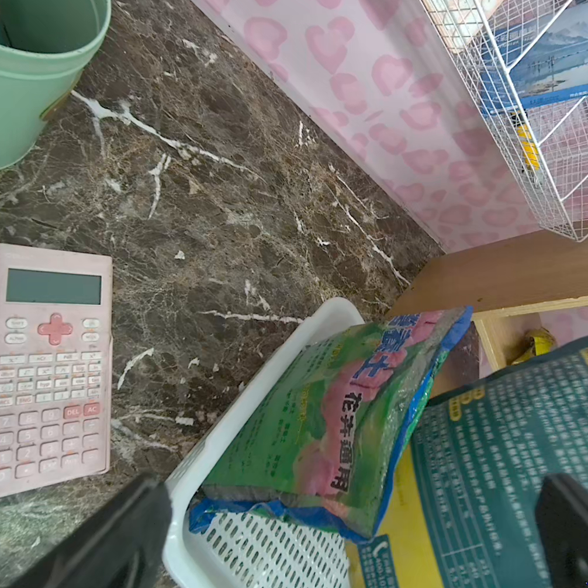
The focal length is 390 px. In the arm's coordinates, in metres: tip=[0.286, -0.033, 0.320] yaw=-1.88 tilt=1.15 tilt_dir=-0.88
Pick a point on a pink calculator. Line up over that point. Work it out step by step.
Pink calculator: pixel (44, 372)
Going straight down, the gripper lands at: (28, 468)
Error right in the picture ≈ -0.007 m (as if seen from straight overhead; perspective puts the point's pixel right of the landing spot)
Error up in the picture ≈ 0.060 m
Picture right, in the arm's axes = (cos(yaw), sin(yaw)) = (cos(-1.88), sin(-1.88)) = (-0.304, -0.953)
Picture up, in the arm's axes = (-sin(yaw), cos(yaw)) = (0.953, -0.304)
Move = error right × picture right + error up × picture up = -0.007 × (-0.304, -0.953) + 0.060 × (0.953, -0.304) = (0.059, -0.012) m
Target = tip + move = (0.286, -0.033) + (0.059, -0.012) = (0.345, -0.045) m
Length of the move = √(0.059² + (-0.012)²) = 0.060 m
Lined up already (within 0.02 m)? 0.060 ≥ 0.02, so no
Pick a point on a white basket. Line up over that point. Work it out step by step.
White basket: pixel (258, 570)
Going straight down, the gripper lands at: (28, 468)
Error right in the picture ≈ 0.220 m
Error up in the picture ≈ -0.094 m
Picture right, in the arm's axes = (cos(yaw), sin(yaw)) = (cos(-1.88), sin(-1.88)) = (-0.304, -0.953)
Picture up, in the arm's axes = (-sin(yaw), cos(yaw)) = (0.953, -0.304)
Move = error right × picture right + error up × picture up = 0.220 × (-0.304, -0.953) + (-0.094) × (0.953, -0.304) = (-0.156, -0.181) m
Target = tip + move = (0.286, -0.033) + (-0.156, -0.181) = (0.130, -0.214) m
Length of the move = √((-0.156)² + (-0.181)²) = 0.239 m
Lined up already (within 0.02 m)? 0.239 ≥ 0.02, so no
